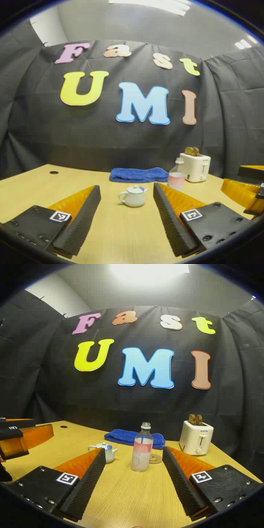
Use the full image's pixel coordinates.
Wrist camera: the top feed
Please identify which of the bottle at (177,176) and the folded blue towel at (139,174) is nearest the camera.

the bottle

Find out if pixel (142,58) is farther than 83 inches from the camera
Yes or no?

no

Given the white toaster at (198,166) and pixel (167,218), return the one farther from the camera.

the white toaster at (198,166)

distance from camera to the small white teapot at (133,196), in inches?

13.7 inches

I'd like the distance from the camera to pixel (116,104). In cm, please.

78.5 centimeters

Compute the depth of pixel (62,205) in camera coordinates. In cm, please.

7.7 centimeters

